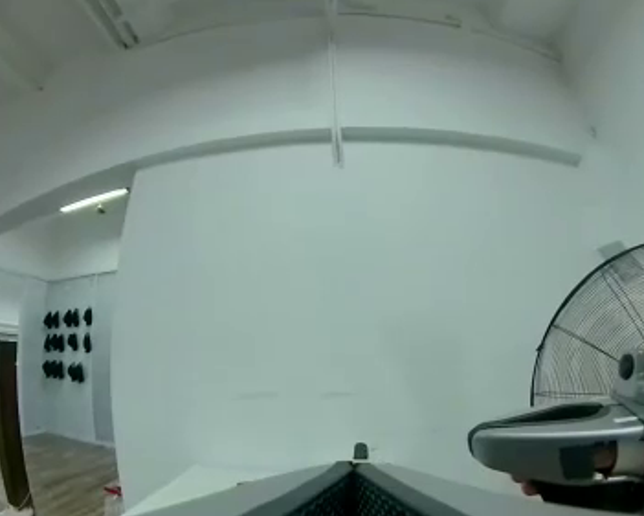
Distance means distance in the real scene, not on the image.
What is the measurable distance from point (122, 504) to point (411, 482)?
1.58 m

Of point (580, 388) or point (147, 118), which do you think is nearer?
point (580, 388)

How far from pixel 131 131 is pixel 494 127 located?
1799 millimetres

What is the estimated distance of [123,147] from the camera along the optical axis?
1.32 m

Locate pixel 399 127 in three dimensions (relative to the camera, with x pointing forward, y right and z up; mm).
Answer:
(1180, 319, 577)

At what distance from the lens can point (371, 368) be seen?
887 mm

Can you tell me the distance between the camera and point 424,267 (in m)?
1.00

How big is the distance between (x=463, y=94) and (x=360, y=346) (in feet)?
4.29

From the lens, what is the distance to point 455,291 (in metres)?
0.96

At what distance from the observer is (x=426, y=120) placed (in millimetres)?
1190

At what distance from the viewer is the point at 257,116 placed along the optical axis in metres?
1.27

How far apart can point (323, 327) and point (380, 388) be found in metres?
0.29

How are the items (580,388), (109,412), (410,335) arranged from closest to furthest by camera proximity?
(580,388)
(410,335)
(109,412)

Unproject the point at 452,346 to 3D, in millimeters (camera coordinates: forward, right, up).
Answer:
(885, 468, -299)

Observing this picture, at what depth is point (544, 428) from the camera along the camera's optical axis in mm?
106

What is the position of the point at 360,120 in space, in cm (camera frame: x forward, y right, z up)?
(121.1, 15.8, 61.0)

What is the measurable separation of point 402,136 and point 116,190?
4.982 ft

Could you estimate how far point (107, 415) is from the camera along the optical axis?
2.67 meters

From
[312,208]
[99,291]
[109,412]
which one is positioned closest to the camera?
[312,208]

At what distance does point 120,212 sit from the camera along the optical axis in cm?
313.2

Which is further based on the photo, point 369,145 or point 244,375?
point 369,145

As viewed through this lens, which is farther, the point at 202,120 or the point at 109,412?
the point at 109,412

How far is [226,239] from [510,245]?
1.15m
